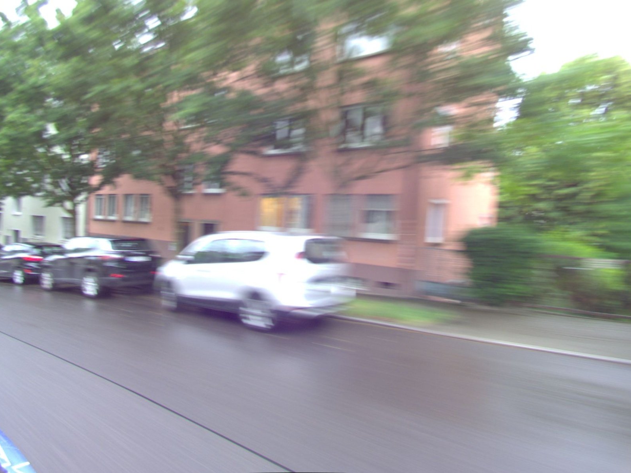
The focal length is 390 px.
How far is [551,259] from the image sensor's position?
9670mm

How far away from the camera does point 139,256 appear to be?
10.3m

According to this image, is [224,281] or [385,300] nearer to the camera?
[224,281]

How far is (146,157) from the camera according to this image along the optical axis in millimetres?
15002

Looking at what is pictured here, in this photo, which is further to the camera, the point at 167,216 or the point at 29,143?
the point at 167,216

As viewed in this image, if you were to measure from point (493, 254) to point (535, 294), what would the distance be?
1.32 m

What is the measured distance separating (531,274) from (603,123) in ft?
14.6

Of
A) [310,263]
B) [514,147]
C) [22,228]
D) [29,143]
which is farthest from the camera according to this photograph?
[22,228]

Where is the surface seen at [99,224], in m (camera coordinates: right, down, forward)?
(-12.30, -0.66, 22.01)

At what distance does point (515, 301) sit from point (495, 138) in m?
3.95

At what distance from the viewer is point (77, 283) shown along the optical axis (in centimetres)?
1043

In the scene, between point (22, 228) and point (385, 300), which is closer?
point (385, 300)

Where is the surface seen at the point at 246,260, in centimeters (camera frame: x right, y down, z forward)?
(-119, 40, 673)

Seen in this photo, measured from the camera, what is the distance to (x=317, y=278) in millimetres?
6470

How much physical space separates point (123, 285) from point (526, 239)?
10.1 m

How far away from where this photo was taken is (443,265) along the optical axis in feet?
37.5

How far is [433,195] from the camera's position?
12306 millimetres

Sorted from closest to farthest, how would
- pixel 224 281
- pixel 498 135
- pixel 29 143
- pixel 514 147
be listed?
pixel 224 281 < pixel 498 135 < pixel 514 147 < pixel 29 143

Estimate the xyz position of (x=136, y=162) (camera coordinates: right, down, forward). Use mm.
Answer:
(-5842, -2347, 12592)

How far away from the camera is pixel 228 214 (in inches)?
638

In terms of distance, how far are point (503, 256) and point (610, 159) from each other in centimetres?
365

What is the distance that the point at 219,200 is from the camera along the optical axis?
16505 mm

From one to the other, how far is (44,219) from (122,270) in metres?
20.0
